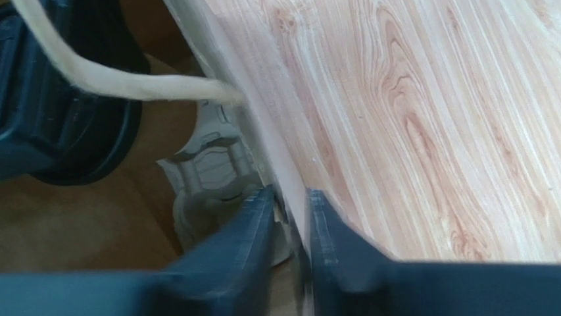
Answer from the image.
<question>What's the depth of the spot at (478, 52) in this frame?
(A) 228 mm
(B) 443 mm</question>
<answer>B</answer>
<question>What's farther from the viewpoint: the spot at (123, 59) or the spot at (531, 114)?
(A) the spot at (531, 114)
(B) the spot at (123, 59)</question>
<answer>A</answer>
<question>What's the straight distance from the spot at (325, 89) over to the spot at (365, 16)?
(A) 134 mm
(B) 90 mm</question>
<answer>B</answer>
